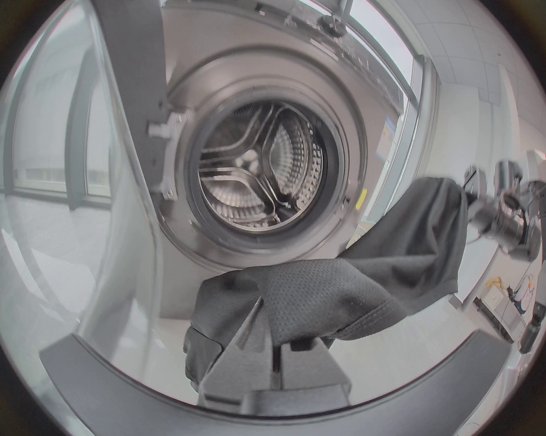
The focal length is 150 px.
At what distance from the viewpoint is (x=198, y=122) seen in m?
0.179

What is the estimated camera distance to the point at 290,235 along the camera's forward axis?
35.8 cm

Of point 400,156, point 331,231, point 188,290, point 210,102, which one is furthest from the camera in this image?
point 400,156

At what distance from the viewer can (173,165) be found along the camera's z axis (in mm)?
194

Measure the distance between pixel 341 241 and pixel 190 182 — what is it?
411 millimetres

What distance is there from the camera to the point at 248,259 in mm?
324

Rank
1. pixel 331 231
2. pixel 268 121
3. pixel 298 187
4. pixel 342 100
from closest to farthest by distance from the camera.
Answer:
pixel 342 100
pixel 331 231
pixel 268 121
pixel 298 187

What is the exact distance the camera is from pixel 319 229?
1.176ft

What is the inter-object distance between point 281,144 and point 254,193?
0.217 meters

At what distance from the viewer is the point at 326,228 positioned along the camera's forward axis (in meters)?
0.368

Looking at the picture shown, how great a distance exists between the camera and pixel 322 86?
0.206 m

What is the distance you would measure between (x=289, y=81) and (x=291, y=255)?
36.7cm

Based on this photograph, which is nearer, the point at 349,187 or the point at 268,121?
the point at 349,187

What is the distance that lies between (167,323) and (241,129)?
0.668 meters

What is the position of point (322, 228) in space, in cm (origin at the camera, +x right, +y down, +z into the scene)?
(12.8, 2.8, 36.5)

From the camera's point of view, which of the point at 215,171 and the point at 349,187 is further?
the point at 215,171

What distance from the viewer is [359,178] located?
0.330 meters

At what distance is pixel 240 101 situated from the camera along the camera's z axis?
0.594ft

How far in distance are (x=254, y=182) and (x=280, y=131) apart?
216 millimetres

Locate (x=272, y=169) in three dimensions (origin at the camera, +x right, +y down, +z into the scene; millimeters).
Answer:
(0, -186, 547)

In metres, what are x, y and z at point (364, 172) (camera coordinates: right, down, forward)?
(0.231, -0.114, 0.324)

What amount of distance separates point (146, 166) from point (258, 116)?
0.442 m

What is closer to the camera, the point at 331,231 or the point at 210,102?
the point at 210,102
